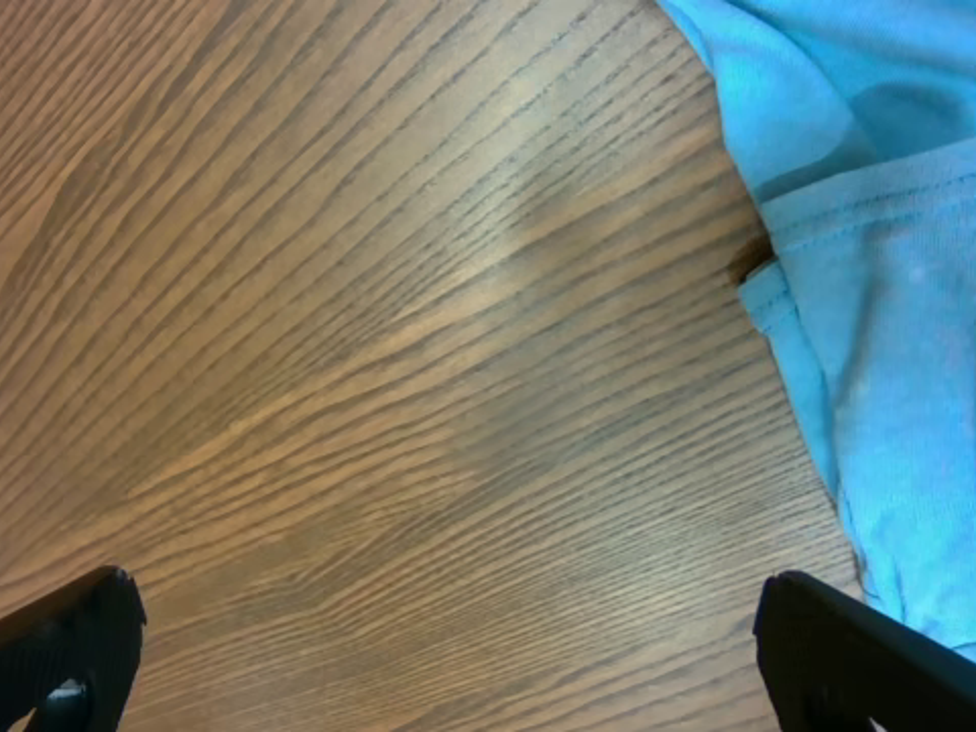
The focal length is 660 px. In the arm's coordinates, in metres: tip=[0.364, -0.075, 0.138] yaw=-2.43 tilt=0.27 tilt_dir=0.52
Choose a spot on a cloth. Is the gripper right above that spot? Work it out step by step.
Cloth: pixel (911, 110)
Spot straight below the gripper: (560, 313)
Error right in the image: about 0.090 m
Error up in the image: about 0.066 m
Image right, in the arm's axes = (cos(yaw), sin(yaw)) = (cos(-2.43), sin(-2.43)) = (-0.757, -0.653)
Image up, in the arm's axes = (-sin(yaw), cos(yaw)) = (0.653, -0.757)
Move = error right * image right + error up * image up = 0.090 * (-0.757, -0.653) + 0.066 * (0.653, -0.757) = (-0.025, -0.109) m
New position = tip + move = (0.364, -0.075) + (-0.025, -0.109) = (0.339, -0.184) m
Length of the move = sqrt((-0.025)^2 + (-0.109)^2) = 0.112 m
Lined up (within 0.02 m)? 0.112 >= 0.02, so no
